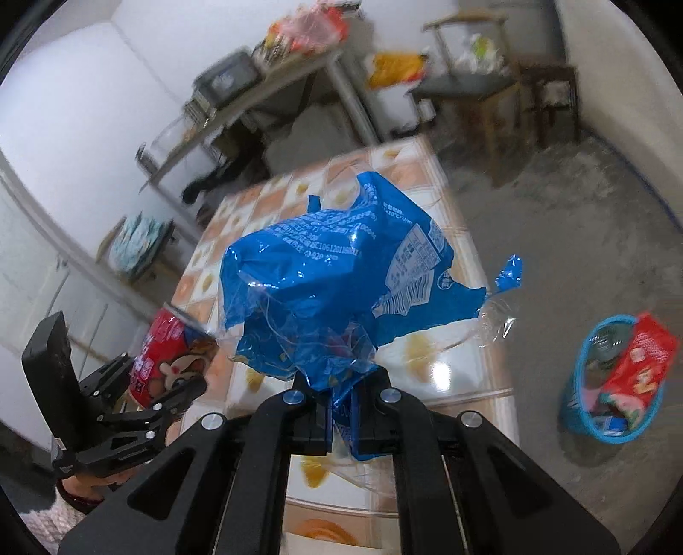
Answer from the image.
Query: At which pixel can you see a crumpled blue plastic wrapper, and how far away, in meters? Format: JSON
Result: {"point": [337, 295], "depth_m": 0.074}
